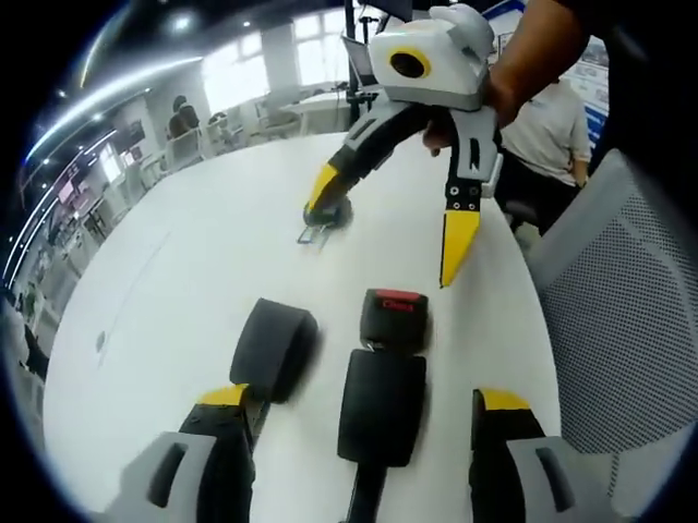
- distance camera to the surface at (x=189, y=213) (m): 0.338
- Distance (the surface at (x=175, y=366), the surface at (x=349, y=450)) (m): 0.180
- the surface at (x=473, y=128) or the surface at (x=471, y=296) nearer camera: surface at (x=473, y=128)
- sensor-to-surface at (x=349, y=450) distance (m): 0.108
- the surface at (x=175, y=366)/the surface at (x=466, y=133) closer to camera: surface at (x=466, y=133)
- the surface at (x=412, y=296) depth estimate (m): 0.166
- direct distance the surface at (x=412, y=296)–the surface at (x=466, y=133) (m): 0.125
